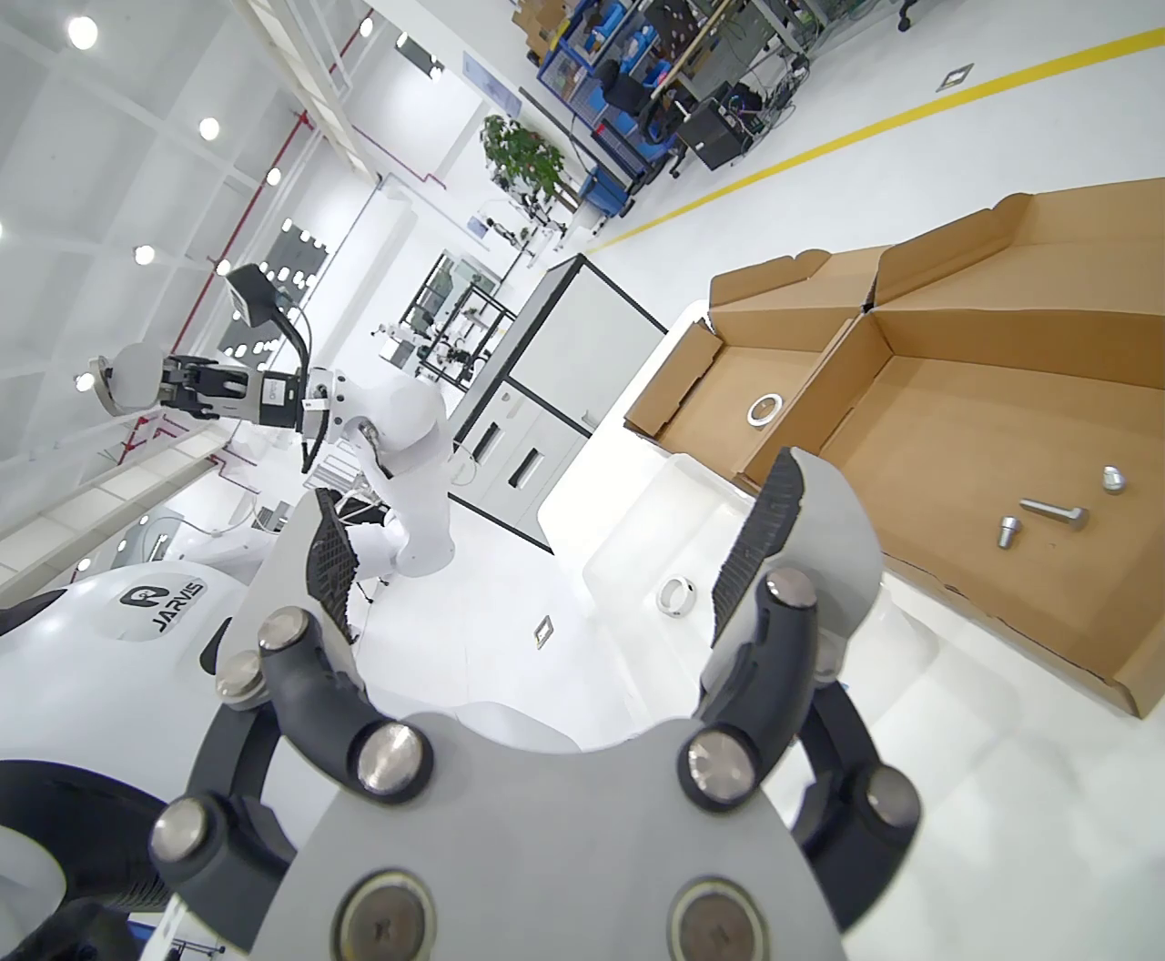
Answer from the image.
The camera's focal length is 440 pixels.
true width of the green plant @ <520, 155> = 58 centimeters.
